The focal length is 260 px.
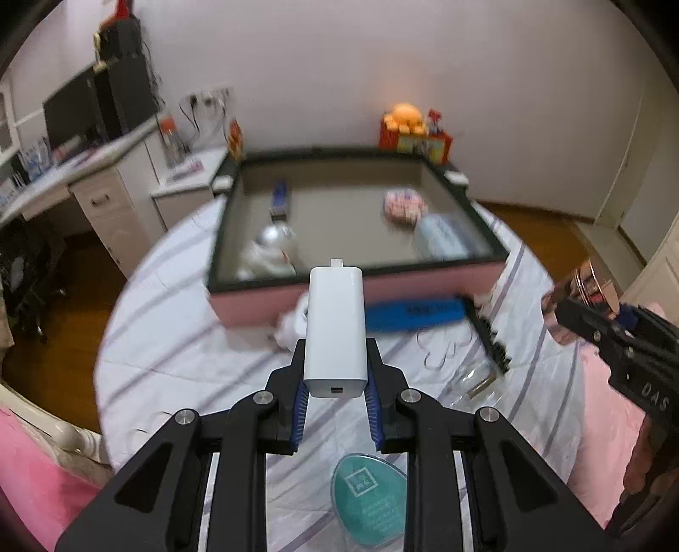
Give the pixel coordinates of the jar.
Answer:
[585,284]

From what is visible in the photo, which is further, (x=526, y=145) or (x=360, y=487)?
(x=526, y=145)

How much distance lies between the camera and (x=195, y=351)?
20.5 cm

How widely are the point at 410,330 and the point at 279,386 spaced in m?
0.169

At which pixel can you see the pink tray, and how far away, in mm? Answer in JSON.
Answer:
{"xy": [424, 282], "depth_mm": 222}

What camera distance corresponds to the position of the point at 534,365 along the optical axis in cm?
19.5

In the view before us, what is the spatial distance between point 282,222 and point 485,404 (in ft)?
0.967

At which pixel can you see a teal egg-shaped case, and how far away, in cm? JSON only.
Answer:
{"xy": [369, 500], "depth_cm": 11.6}

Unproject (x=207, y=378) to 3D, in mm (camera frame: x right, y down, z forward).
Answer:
(-105, 82, 190)

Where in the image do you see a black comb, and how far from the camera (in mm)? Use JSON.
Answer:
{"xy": [492, 339], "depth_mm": 211}

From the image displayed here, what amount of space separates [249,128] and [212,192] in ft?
1.391

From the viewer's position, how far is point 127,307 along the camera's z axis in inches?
8.97

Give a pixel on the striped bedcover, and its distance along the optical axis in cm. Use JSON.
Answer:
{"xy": [178, 339], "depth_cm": 21.0}

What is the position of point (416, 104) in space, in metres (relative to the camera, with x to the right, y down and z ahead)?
(0.433, -0.917, 1.095)

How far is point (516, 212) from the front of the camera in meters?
1.684

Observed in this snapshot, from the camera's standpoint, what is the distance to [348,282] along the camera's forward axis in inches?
4.17

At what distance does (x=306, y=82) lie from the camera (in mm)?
975

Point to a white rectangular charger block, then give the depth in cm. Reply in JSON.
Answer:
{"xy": [335, 322], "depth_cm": 9.7}

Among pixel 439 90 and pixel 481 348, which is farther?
pixel 439 90

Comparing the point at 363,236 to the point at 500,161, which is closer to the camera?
the point at 363,236

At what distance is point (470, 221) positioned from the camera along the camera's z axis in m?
0.270

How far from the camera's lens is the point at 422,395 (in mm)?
77

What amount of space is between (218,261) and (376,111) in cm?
128.0
